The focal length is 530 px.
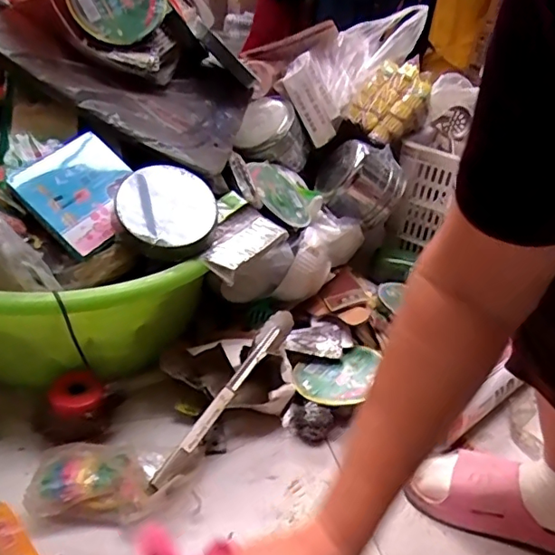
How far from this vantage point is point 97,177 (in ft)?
2.264

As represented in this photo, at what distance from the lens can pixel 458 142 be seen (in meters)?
1.092

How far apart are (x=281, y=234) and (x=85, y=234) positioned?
265mm

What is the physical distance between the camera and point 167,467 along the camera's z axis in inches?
24.05

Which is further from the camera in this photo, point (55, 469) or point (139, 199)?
point (139, 199)

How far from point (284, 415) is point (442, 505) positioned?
22.0 cm

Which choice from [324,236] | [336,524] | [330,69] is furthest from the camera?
[330,69]

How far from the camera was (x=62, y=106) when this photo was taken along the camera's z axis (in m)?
0.760

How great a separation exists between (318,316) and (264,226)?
186mm

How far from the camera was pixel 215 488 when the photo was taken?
61.4cm

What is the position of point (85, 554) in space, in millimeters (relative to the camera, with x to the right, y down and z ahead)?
(-193, 279, 542)

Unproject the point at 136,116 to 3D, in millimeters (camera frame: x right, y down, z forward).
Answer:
(-199, -227, 739)

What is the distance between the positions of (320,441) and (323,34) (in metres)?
0.743

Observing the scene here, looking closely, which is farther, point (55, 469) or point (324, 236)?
point (324, 236)

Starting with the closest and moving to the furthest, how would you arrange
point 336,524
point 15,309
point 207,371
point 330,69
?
point 336,524 → point 15,309 → point 207,371 → point 330,69

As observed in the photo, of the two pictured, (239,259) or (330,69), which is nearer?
(239,259)

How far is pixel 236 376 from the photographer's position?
0.674 meters

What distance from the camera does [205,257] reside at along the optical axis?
684mm

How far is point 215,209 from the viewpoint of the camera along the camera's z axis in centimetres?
70.7

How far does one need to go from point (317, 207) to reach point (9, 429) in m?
0.555

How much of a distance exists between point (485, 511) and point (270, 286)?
1.436 ft

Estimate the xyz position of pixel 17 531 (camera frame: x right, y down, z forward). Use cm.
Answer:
(-26.8, 26.2, 55.2)

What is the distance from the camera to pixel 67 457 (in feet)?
1.960
